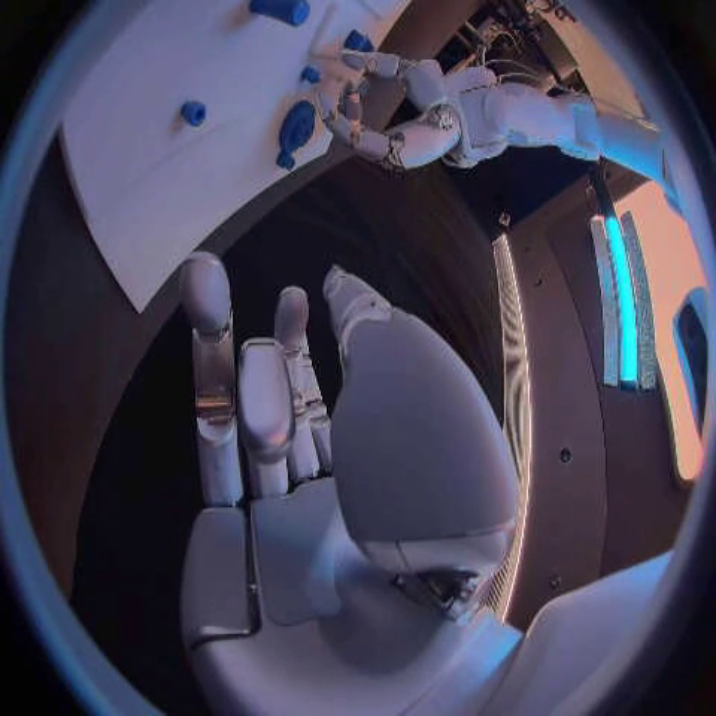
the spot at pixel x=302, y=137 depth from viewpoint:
194 mm
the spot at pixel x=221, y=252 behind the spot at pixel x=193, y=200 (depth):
122 mm
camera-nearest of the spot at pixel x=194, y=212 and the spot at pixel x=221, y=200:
the spot at pixel x=194, y=212
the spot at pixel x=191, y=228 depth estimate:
150 mm
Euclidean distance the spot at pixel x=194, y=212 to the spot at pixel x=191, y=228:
16 mm
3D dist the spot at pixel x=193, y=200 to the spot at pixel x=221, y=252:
133 mm
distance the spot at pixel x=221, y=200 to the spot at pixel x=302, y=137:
120 mm
